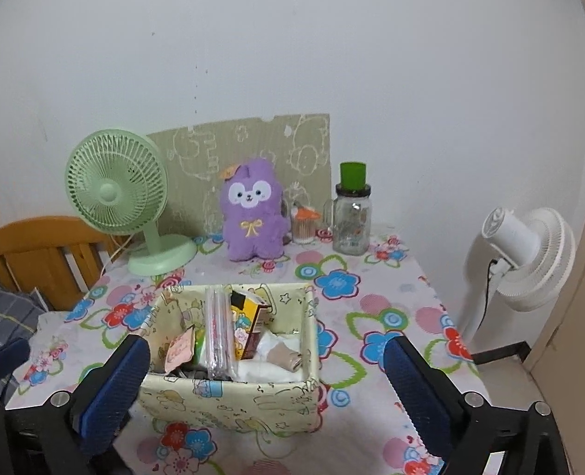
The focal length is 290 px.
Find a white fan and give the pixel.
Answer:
(519, 258)

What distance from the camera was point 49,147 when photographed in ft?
1.89

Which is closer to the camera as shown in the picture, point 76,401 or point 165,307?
point 76,401

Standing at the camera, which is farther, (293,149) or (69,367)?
(293,149)

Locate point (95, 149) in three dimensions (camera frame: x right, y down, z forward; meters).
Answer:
(-0.339, -0.163, 0.398)

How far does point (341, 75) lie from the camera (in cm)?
55.9

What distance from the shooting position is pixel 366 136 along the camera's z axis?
622mm

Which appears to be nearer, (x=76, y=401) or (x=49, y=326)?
(x=76, y=401)

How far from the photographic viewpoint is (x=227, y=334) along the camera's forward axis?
29.3 cm

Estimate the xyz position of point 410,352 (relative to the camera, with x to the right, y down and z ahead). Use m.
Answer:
(0.045, 0.042, 0.095)

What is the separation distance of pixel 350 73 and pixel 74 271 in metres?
1.01

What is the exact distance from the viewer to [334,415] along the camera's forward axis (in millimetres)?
276

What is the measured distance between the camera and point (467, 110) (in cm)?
57.9

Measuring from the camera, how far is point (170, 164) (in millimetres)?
638

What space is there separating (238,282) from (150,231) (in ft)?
0.80

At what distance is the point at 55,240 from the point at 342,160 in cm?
88.2

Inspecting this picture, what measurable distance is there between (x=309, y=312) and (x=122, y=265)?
1.707 feet

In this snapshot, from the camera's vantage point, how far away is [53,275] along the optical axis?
2.421 feet
